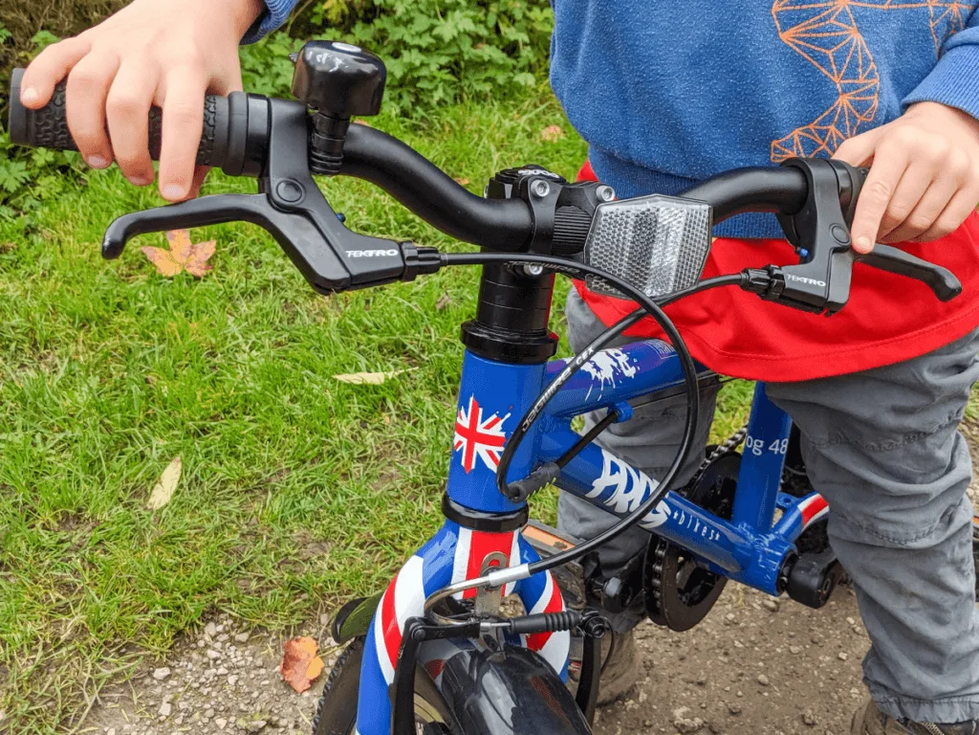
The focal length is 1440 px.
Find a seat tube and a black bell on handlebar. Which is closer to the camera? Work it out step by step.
Seat tube: pixel (761, 462), depth: about 122.2 cm
Black bell on handlebar: pixel (336, 95), depth: about 63.7 cm
Depths: 63.7 < 122.2
Closer: black bell on handlebar
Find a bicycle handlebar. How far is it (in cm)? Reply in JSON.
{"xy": [397, 168], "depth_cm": 69.2}
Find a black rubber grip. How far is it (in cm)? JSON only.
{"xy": [61, 137], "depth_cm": 65.6}
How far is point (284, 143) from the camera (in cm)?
66.5
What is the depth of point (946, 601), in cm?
111.0
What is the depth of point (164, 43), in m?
0.681
